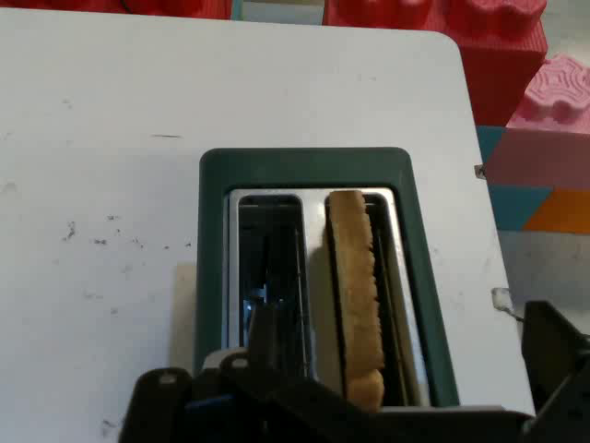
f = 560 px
Prompt: In this picture, how far from the camera is the toaster @ (208, 240)? No need to be exact.
Response: Approximately 29 cm.

Prompt: Check which of the point at (153, 49) and the point at (381, 169) is farther from the camera.
Response: The point at (153, 49).

Prompt: Where in the image can you see the toast?
Response: (356, 296)

